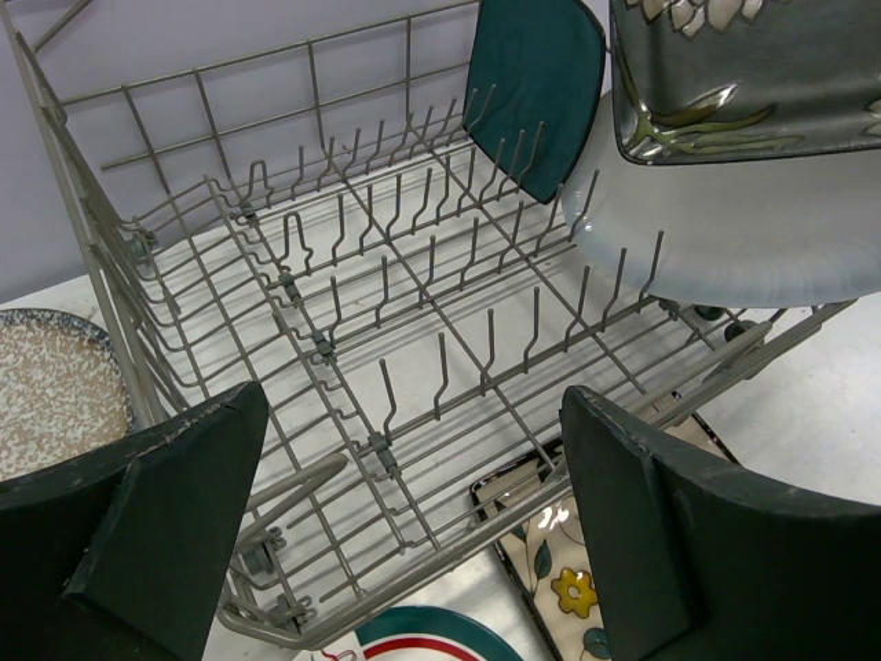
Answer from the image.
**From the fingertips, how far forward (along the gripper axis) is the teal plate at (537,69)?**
424 mm

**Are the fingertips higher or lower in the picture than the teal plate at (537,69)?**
lower

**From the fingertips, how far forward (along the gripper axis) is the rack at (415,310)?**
269 mm

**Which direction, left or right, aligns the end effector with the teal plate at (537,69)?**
right

